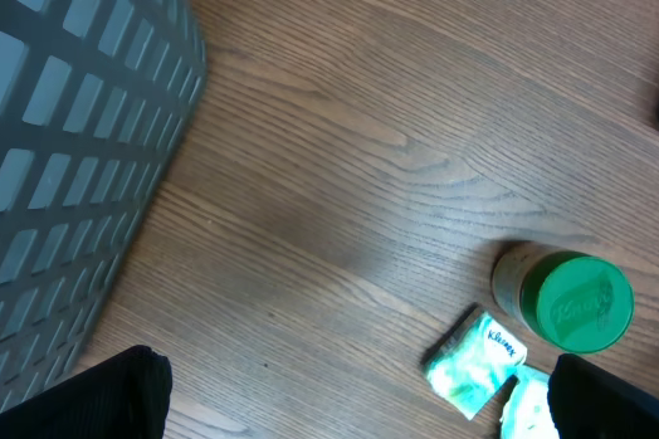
Between the jar and the grey plastic lattice basket, what's closest to the camera?
Answer:
grey plastic lattice basket
The jar — how wide is it in reality? Give it in centimetres.
Answer:
5.9
